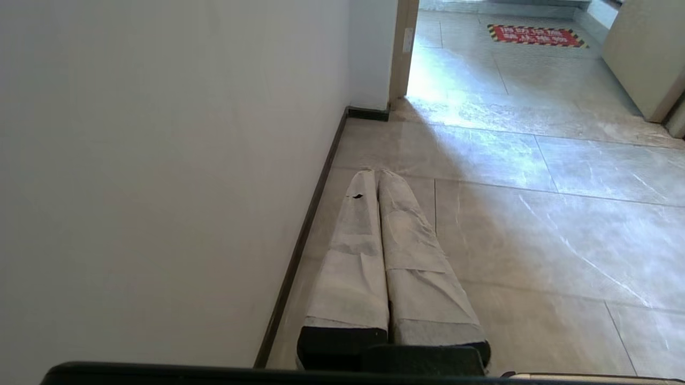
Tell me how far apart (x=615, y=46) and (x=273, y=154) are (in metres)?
2.196

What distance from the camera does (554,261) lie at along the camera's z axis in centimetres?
93.8

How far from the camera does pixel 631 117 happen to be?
153.2 cm

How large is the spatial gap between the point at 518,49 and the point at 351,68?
4.704 ft

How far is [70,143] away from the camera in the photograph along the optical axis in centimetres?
23.9

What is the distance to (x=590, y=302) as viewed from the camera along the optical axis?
2.762ft

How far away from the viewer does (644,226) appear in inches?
40.64

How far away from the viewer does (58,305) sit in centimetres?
24.6

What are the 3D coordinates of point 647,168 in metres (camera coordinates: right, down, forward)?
(1.107, -0.106, 1.250)

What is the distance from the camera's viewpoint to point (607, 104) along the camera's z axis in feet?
5.348

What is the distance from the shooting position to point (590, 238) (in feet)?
3.276

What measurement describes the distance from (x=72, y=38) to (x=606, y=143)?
1686 millimetres

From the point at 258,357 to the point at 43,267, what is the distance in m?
0.557

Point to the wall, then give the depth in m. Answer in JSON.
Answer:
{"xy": [160, 160], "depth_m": 0.336}

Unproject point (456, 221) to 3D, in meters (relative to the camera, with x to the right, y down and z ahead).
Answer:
(0.344, 0.071, 1.045)

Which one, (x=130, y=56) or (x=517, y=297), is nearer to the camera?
(x=130, y=56)

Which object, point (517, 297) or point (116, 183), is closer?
point (116, 183)

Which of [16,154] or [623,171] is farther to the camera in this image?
[623,171]
